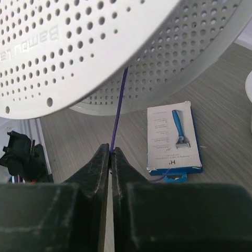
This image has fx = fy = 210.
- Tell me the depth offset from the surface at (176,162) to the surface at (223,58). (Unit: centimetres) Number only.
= 20.5
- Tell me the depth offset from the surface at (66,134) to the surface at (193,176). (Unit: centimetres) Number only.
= -19.4
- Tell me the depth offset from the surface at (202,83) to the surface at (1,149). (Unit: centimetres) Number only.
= -16.9
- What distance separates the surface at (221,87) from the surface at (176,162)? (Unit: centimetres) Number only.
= 27.9
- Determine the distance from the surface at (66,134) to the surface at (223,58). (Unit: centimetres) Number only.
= 55.3
